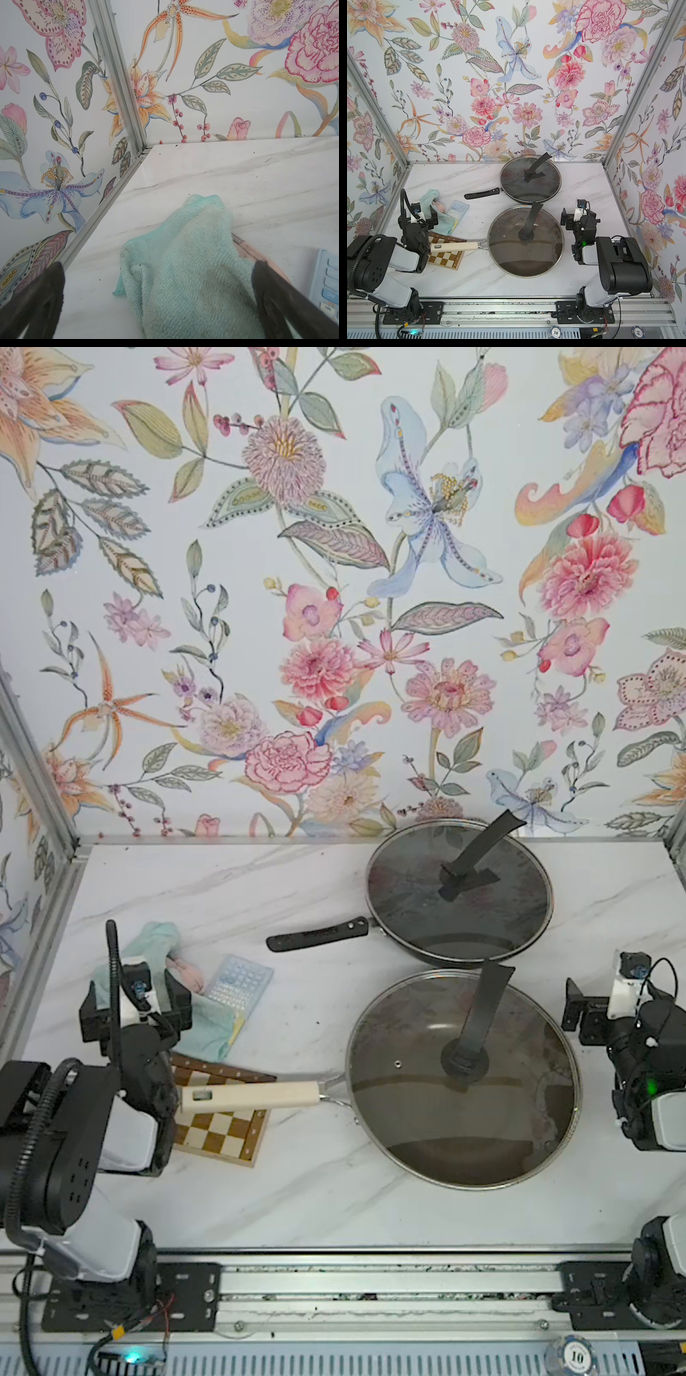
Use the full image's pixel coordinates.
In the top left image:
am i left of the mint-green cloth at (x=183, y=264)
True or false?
true
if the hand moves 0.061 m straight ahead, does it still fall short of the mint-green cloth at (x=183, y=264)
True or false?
false
